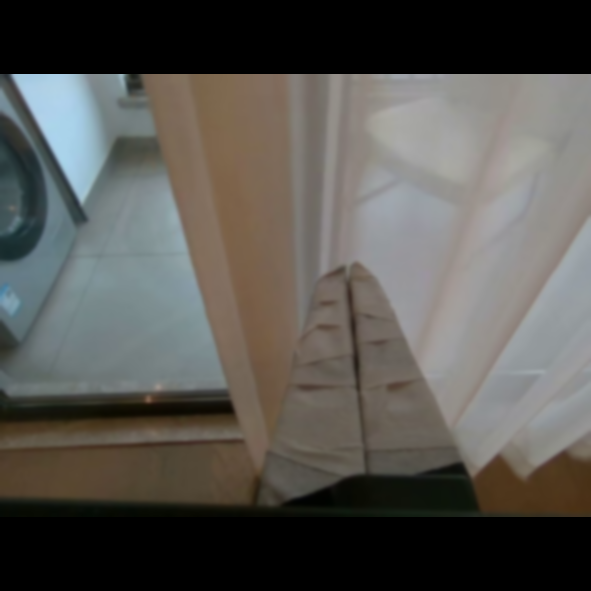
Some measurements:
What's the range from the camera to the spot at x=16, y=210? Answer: 129 centimeters
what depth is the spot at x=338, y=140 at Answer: 39 centimeters
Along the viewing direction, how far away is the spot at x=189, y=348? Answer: 135 centimeters
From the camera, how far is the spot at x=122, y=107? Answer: 187 centimeters
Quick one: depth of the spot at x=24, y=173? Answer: 132 centimeters
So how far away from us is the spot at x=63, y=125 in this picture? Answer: 157 centimeters
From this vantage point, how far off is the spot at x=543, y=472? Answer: 107 centimeters
